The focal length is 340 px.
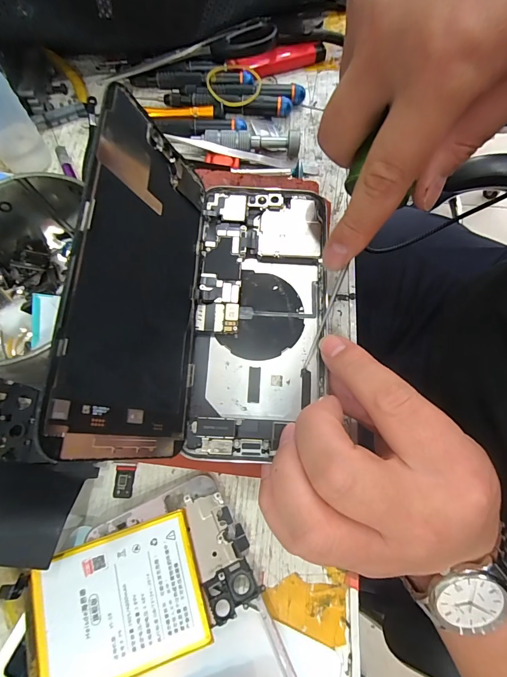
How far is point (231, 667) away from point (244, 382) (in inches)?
5.49

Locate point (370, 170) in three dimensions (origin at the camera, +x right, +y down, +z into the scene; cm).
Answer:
(5.1, -7.2, 14.8)

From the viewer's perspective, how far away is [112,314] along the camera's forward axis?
5.42 inches

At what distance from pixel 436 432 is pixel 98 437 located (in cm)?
13.2

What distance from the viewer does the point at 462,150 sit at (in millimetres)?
159

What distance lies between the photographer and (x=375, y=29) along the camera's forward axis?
0.130 m

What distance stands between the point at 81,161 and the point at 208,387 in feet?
0.743

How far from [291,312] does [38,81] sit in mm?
312

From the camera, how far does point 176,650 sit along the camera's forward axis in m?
0.157

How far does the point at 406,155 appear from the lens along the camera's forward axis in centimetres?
13.8

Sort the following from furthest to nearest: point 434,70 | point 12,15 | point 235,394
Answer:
point 12,15, point 235,394, point 434,70

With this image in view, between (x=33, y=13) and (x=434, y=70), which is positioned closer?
(x=434, y=70)

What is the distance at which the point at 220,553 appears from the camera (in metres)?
0.178

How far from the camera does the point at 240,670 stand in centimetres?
16.6

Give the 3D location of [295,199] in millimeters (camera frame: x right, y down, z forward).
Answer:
(26, -85, 212)

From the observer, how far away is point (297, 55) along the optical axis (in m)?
0.308

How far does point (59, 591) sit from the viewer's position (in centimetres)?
16.4

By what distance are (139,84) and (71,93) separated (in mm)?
60

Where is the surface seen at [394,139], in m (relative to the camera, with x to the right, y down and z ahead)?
(0.057, -0.080, 0.139)

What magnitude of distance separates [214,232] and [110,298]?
0.290 ft

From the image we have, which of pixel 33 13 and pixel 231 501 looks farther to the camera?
pixel 33 13

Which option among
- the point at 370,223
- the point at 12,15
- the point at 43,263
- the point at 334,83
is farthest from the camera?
the point at 334,83

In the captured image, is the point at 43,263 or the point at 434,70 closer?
the point at 434,70
